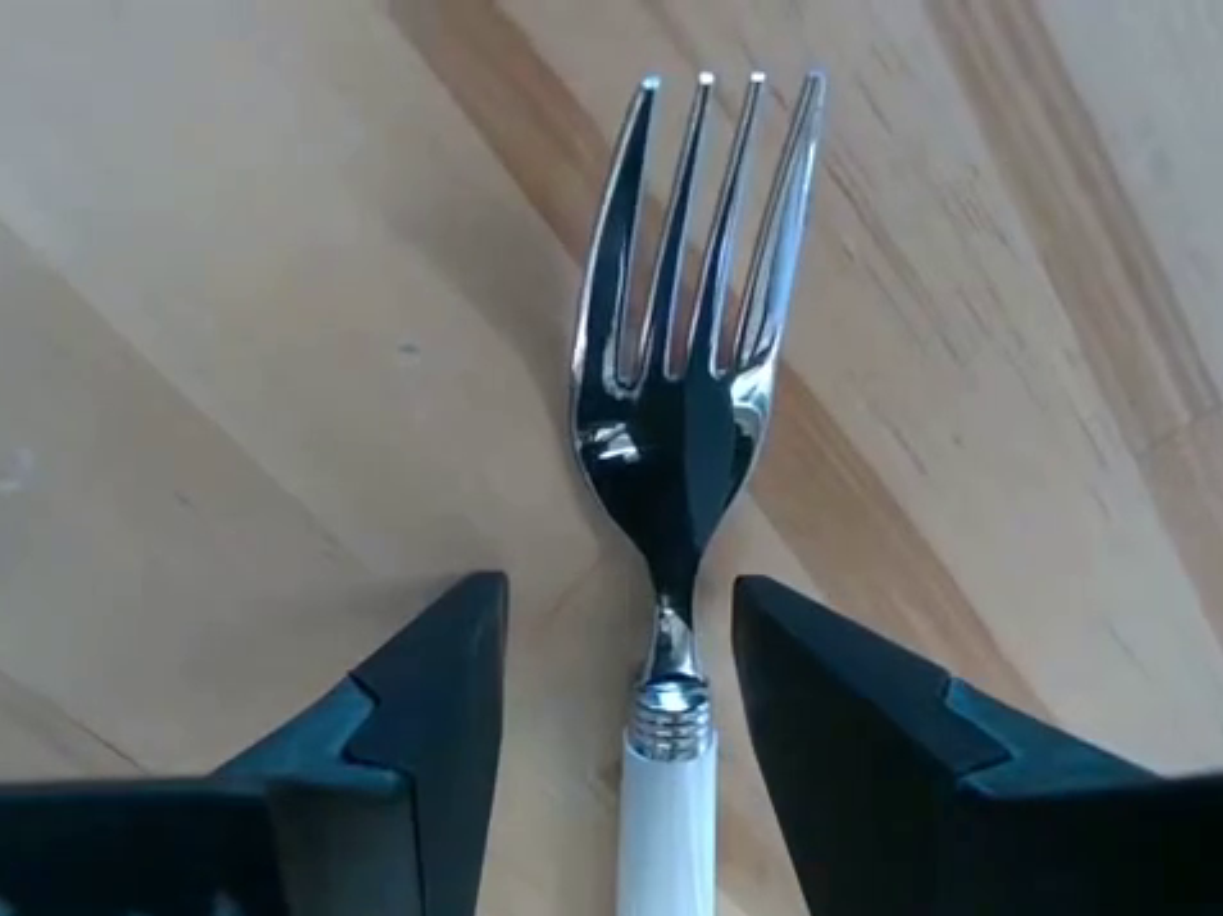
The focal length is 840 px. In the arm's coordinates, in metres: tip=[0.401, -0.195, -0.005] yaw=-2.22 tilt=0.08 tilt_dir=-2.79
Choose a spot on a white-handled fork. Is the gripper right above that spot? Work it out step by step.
White-handled fork: pixel (693, 488)
Going straight down, the gripper lands at: (638, 603)
Gap right in the picture ~ 0.005 m
Gap up in the picture ~ 0.019 m
Picture right, in the arm's axes = (cos(yaw), sin(yaw)) = (cos(-2.22), sin(-2.22)) = (-0.605, -0.797)
Picture up, in the arm's axes = (-sin(yaw), cos(yaw)) = (0.797, -0.605)
Move = gap right * picture right + gap up * picture up = 0.005 * (-0.605, -0.797) + 0.019 * (0.797, -0.605) = (0.012, -0.015) m
Goal = tip + move = (0.401, -0.195) + (0.012, -0.015) = (0.413, -0.210) m
Length of the move = sqrt(0.012**2 + (-0.015)**2) = 0.019 m
Lined up (within 0.02 m)? 0.019 < 0.02, so yes
